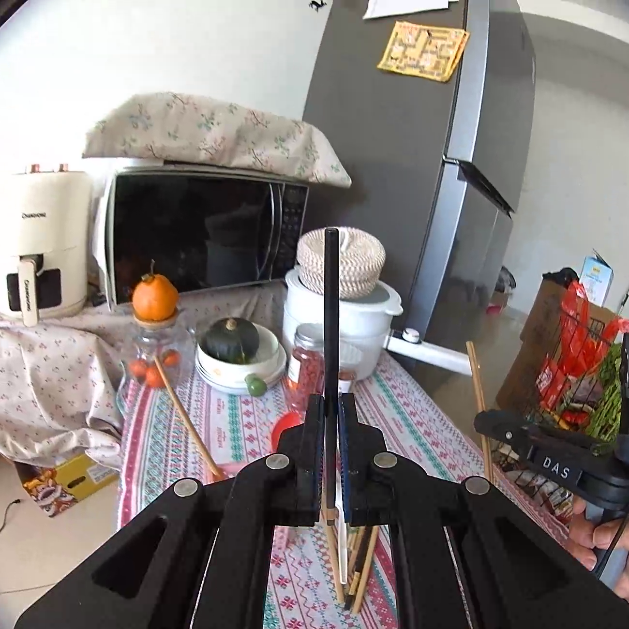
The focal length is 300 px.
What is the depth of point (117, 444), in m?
0.476
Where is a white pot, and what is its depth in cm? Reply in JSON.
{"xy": [366, 317], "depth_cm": 52.2}
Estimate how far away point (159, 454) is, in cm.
34.5
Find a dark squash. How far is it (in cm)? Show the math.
Location: (232, 339)
Edges: (207, 331), (258, 348)
Size in the image = sqrt((258 - 207)^2 + (348 - 331)^2) = 54 px
Real size: about 9.6 cm
Depth = focal length * real size / size in the image = 300 * 9.6 / 54 = 53.3 cm
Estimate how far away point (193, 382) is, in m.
0.502
